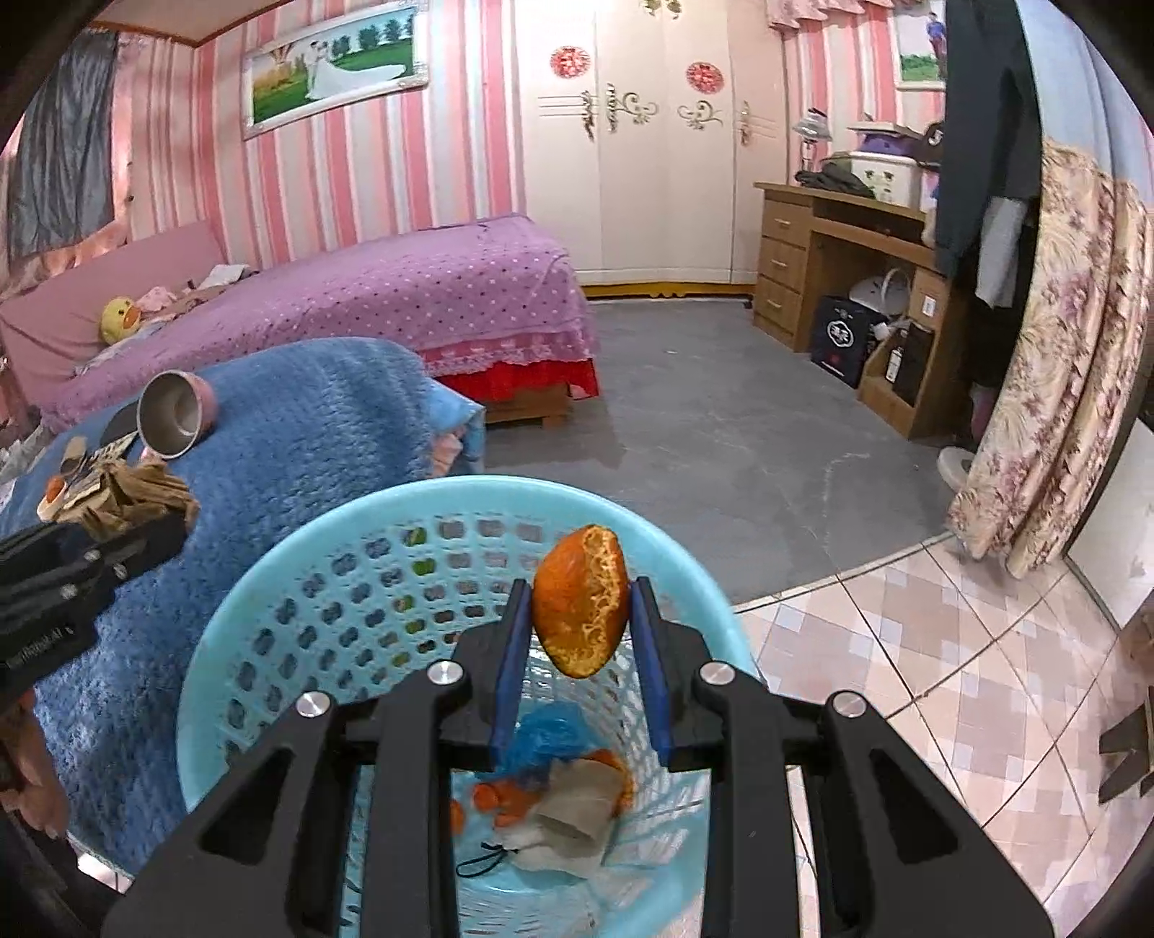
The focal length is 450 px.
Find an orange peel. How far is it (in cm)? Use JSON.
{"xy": [579, 600], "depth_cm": 11.1}
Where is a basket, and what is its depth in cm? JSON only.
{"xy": [238, 620], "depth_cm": 16.7}
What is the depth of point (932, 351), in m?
0.998
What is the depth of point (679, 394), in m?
1.419
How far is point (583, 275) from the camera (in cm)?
227.1
